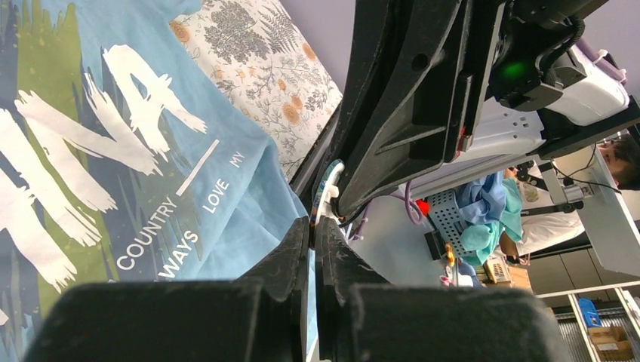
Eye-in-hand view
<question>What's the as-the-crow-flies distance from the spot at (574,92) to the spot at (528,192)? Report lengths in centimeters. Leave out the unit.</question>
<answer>72.7</answer>
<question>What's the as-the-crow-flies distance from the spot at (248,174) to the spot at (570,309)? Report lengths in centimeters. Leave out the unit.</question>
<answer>445.1</answer>
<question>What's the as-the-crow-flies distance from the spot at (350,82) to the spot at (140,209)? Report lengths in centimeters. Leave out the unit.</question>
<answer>21.6</answer>
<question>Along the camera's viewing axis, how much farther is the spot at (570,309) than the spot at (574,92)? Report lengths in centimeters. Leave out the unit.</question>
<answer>319.5</answer>
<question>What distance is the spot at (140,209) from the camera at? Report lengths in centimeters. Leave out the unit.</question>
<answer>27.5</answer>
